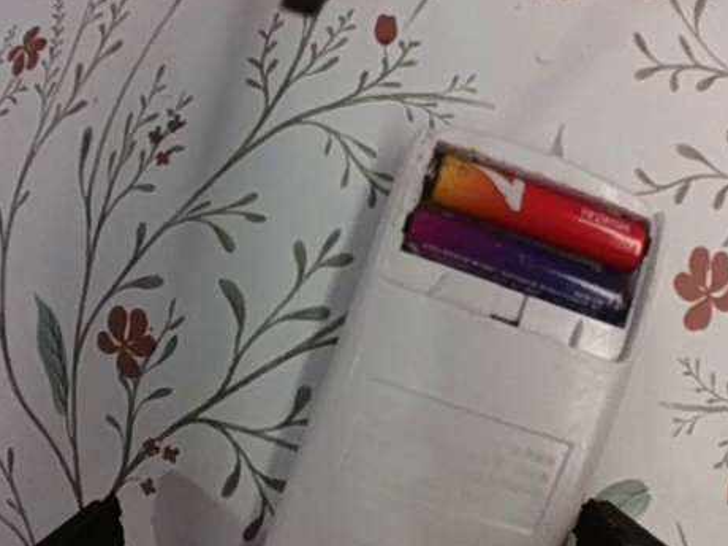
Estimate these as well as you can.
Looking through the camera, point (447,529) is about 8.8 cm away.
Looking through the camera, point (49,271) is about 11.6 cm away.
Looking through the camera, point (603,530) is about 8.3 cm away.
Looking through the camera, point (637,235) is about 9.4 cm away.
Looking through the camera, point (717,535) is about 10.0 cm away.
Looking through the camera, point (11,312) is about 11.6 cm away.
